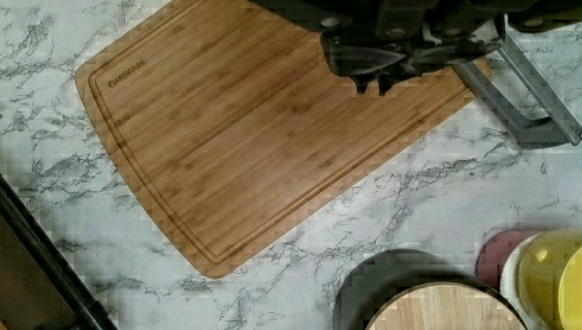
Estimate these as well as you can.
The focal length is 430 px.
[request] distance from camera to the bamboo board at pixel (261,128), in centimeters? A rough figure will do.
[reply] Somewhere near 49 centimeters.
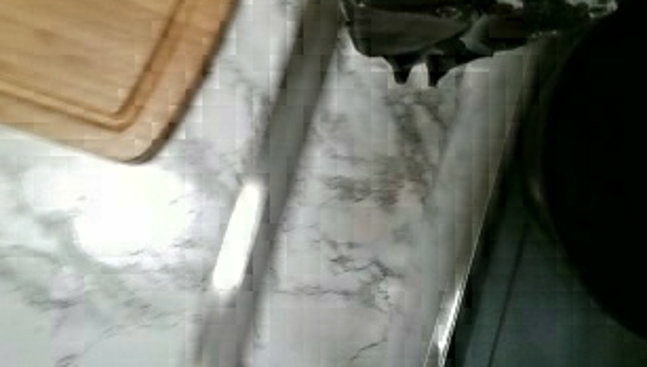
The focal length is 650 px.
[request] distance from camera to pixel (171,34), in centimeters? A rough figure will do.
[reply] Somewhere near 34 centimeters.
